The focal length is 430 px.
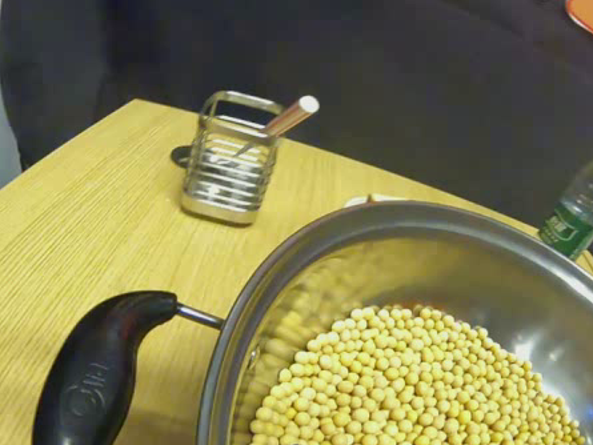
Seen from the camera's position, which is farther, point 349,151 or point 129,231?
point 349,151

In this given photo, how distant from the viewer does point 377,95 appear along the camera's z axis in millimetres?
561

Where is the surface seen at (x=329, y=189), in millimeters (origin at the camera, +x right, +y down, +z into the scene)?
(36, -39, 443)

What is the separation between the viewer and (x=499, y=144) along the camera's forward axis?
575 mm

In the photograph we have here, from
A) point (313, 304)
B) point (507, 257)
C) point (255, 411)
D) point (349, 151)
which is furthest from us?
point (349, 151)

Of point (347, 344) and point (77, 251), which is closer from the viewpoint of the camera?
point (347, 344)

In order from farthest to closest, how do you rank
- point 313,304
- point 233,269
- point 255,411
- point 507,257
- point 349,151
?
point 349,151 → point 233,269 → point 507,257 → point 313,304 → point 255,411

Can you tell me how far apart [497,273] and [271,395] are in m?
0.164

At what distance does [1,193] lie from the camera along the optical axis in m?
0.278

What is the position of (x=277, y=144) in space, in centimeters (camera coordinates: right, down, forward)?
(-1.4, -6.9, 32.3)

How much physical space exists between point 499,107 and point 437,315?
0.433m

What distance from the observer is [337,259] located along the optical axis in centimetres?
20.0

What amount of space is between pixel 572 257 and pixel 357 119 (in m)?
0.359

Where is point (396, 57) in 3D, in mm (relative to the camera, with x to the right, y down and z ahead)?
(139, -253, 522)

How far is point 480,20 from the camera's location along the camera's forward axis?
46.9 centimetres

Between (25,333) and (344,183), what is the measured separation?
365mm

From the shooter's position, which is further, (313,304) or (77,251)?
(77,251)

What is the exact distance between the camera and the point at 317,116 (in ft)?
1.953

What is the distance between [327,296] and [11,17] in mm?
650

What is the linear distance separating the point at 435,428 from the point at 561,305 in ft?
0.427

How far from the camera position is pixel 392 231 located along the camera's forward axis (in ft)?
0.699

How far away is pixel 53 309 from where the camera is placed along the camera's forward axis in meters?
0.210

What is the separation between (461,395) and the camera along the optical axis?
209 mm
